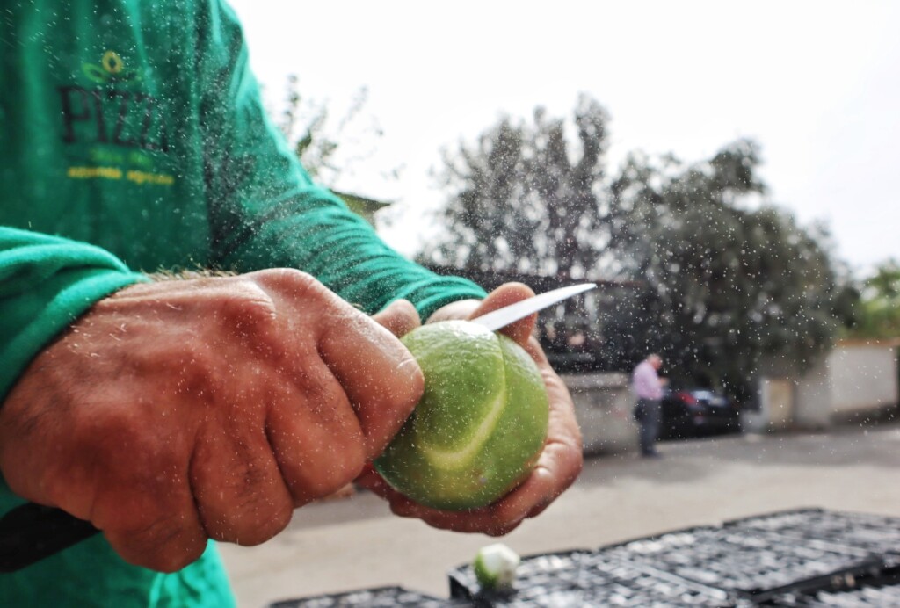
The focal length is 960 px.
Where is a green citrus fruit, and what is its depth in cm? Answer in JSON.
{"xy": [468, 418], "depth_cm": 41.8}
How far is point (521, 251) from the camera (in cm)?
42.9
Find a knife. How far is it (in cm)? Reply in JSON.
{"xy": [528, 306], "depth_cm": 40.8}
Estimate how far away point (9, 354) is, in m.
0.327
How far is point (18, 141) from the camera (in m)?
0.483
